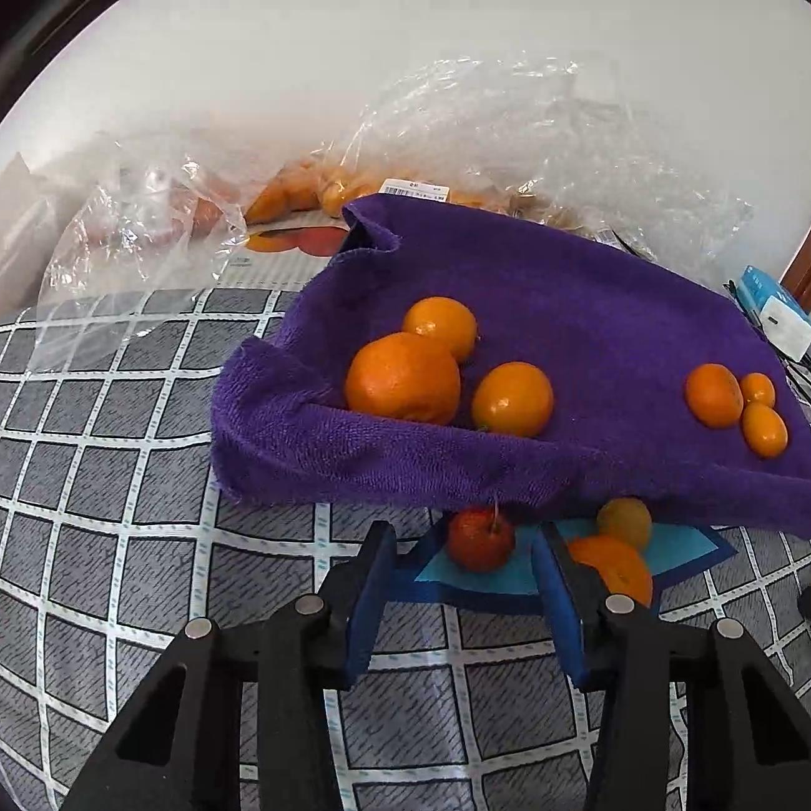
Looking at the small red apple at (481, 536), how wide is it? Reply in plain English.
The small red apple at (481, 536) is roughly 2.2cm across.
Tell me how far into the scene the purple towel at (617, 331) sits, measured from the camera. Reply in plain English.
From where the picture was taken, the purple towel at (617, 331) is about 24.4cm away.
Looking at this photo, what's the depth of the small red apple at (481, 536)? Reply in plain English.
The distance from the camera to the small red apple at (481, 536) is 12.0cm.
